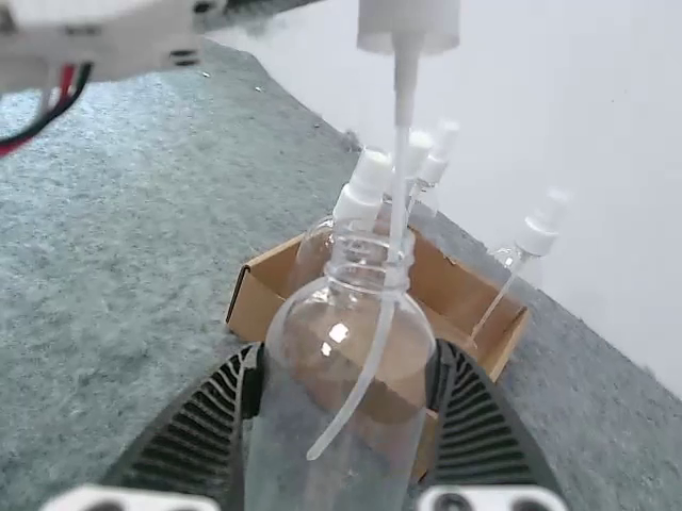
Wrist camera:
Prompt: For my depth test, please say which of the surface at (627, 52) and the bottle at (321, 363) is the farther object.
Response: The surface at (627, 52), I'd say.

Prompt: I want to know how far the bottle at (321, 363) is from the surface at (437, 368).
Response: roughly 3.0 cm

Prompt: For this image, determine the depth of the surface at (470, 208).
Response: About 53.7 cm.

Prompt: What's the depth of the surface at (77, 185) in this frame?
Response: It's roughly 37.3 cm from the lens.

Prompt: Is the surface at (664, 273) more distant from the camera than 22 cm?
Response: Yes

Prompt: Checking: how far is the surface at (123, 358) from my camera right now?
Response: It's roughly 27.2 cm from the lens.

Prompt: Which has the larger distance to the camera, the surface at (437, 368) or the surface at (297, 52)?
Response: The surface at (297, 52) is the more distant one.

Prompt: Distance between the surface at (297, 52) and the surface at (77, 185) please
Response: It comes to 37.1 cm.

